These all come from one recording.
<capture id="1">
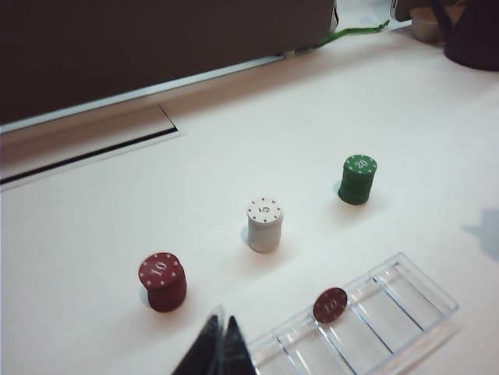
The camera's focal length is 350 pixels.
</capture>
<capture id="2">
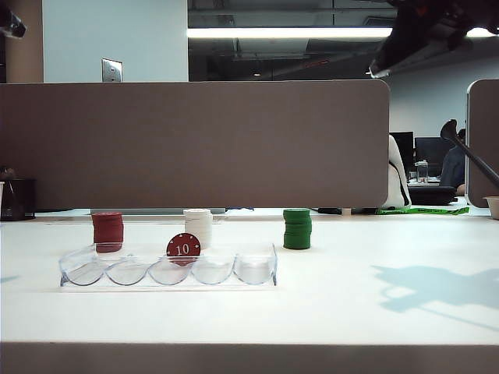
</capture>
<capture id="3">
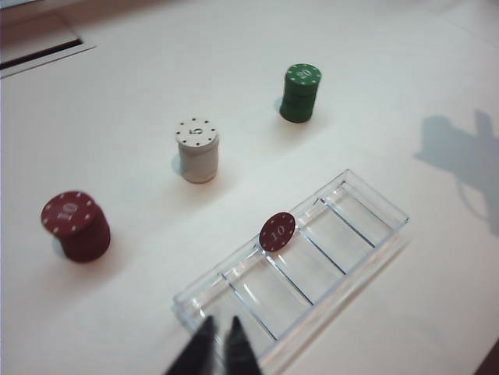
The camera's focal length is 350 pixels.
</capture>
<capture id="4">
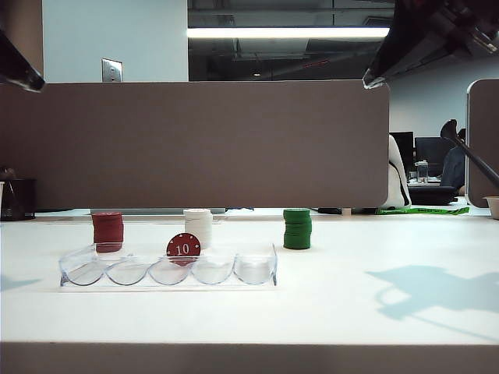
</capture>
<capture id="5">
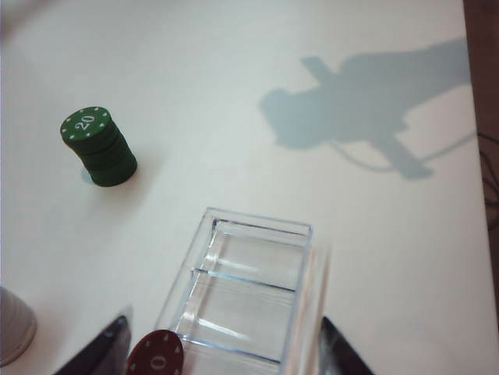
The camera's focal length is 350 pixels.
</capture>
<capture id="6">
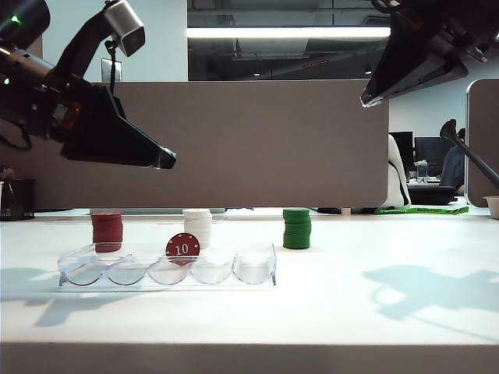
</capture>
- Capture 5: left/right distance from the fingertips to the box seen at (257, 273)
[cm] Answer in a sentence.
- It comes to 0.9 centimeters right.
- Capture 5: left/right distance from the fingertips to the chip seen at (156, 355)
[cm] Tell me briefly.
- Roughly 4.4 centimeters left.
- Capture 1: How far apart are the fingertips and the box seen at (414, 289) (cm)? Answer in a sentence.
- It measures 33.9 centimeters.
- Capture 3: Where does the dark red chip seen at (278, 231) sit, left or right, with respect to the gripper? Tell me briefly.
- Right for the dark red chip seen at (278, 231).
